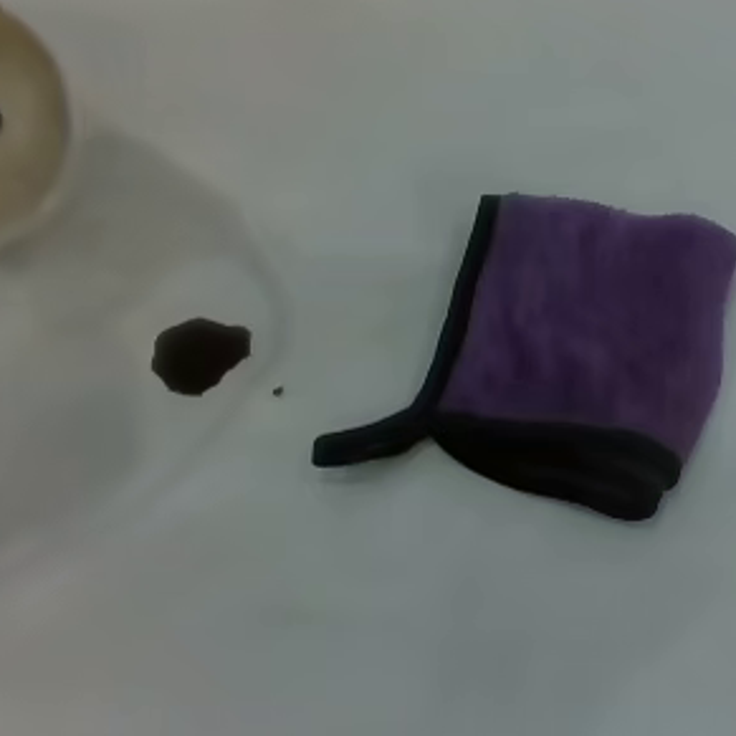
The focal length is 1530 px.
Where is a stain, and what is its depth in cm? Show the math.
Position in the image: (203, 355)
Opposite edges: (162, 383), (225, 325)
Span in pixels = √((225 - 162)² + (383 - 325)²) = 86 px
True span ≈ 3.5 cm
Distance from the camera = focal length × true span / span in pixels = 1530 × 3.5 / 86 = 62.3 cm
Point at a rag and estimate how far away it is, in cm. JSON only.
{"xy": [582, 355], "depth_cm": 57.7}
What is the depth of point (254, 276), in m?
0.631
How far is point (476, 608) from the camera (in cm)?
54.5
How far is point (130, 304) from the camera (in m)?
0.627
